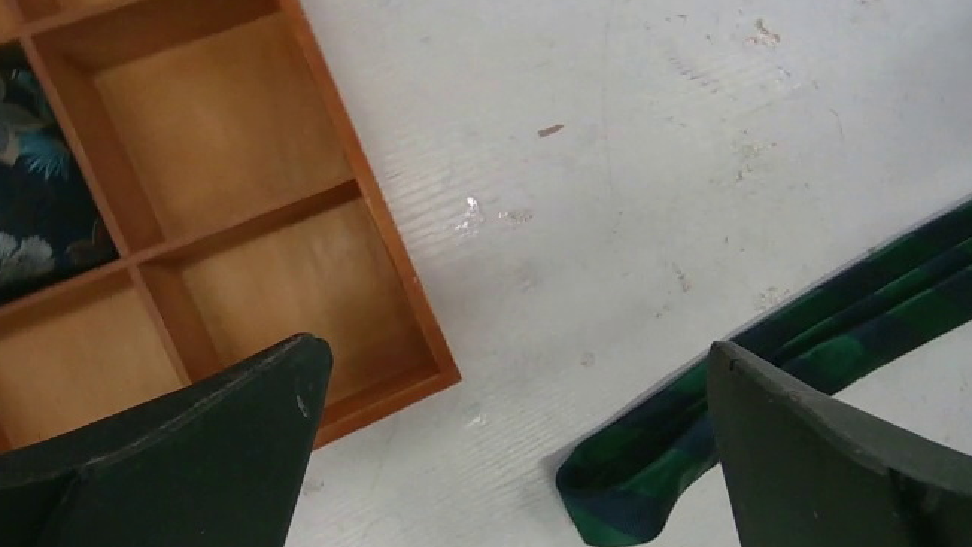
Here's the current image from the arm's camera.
The axial distance from the jaws to the wooden divided tray at column 142, row 2 is 13.6 cm.
In the left-right direction, the wooden divided tray at column 142, row 2 is displaced from the claw by 13.6 cm left.
